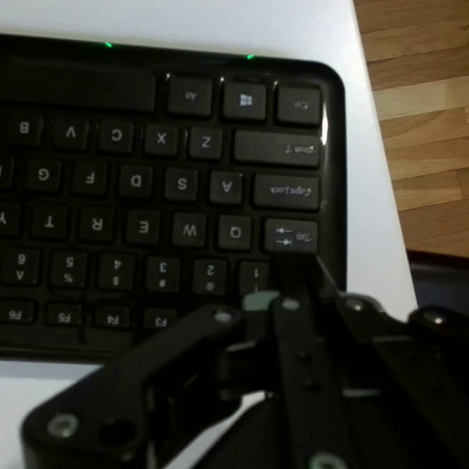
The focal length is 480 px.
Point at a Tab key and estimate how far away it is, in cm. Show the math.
Pixel: (291, 236)
Opposite edges: (264, 234), (317, 236)
Size in pixels = sqrt((317 - 264)**2 + (236 - 234)**2) = 53 px
True size ~ 2.2 cm
Distance from the camera = focal length * true size / size in pixels = 480 * 2.2 / 53 = 19.9 cm
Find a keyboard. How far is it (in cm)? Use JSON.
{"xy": [68, 175], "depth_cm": 20.0}
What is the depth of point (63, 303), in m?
0.191
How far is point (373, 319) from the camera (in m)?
0.121
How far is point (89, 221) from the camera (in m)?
0.196
